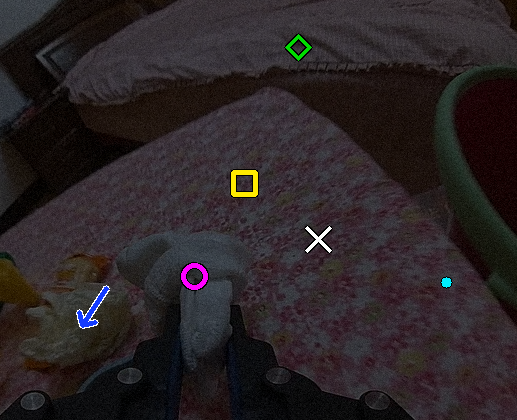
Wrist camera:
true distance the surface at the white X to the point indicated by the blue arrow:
0.148 metres
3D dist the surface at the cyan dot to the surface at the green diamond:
0.694 metres
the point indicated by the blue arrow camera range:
0.154 metres
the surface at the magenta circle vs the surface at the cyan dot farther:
the surface at the cyan dot
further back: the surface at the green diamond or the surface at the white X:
the surface at the green diamond
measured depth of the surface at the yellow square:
0.253 metres
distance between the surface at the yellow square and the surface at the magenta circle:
0.147 metres
